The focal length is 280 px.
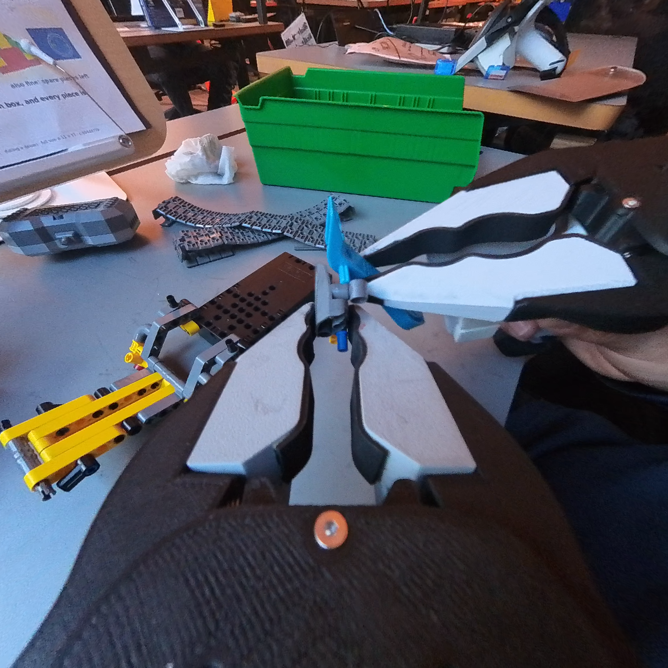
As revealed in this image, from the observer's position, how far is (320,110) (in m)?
0.32

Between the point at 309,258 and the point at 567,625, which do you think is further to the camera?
the point at 309,258

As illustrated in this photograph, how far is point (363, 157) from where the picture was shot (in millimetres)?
350

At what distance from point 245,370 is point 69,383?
0.19 m

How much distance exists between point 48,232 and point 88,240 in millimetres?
29

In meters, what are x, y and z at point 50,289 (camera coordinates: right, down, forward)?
(-0.262, -0.041, 0.259)

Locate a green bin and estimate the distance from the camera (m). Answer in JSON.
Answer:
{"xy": [361, 151], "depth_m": 0.345}

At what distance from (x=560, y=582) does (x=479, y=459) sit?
0.02 meters

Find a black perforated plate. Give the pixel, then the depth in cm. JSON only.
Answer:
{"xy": [253, 300], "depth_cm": 22.0}

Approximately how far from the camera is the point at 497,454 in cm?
6.6

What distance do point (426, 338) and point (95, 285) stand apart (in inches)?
12.05

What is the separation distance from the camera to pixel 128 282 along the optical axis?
268 millimetres

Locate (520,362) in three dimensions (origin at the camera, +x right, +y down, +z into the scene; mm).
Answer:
(145, 22, 217)

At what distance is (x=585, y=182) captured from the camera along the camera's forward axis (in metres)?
0.13

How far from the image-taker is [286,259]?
255 mm

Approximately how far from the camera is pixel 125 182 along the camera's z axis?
40.3cm

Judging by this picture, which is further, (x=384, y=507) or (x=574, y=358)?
(x=574, y=358)

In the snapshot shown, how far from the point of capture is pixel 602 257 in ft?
0.35
